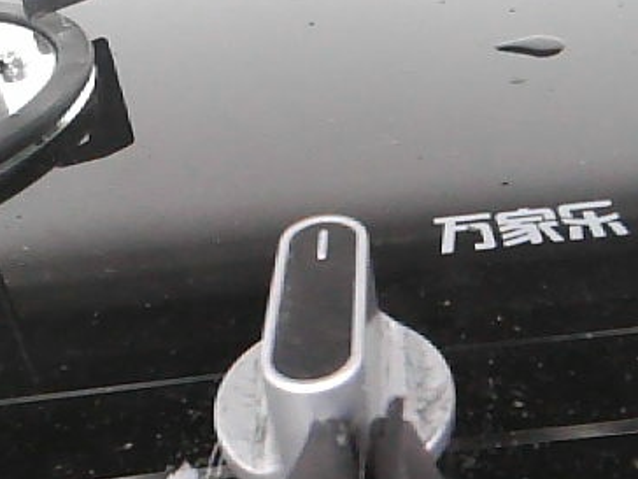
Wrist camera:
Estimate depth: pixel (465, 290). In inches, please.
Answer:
Estimated at 8.0 in.
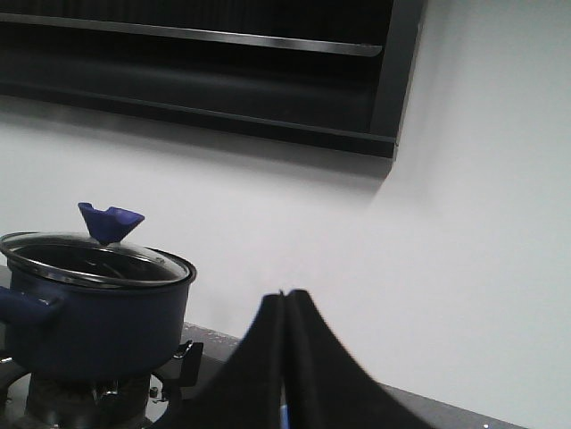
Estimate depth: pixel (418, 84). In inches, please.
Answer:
Estimated at 23.1 in.
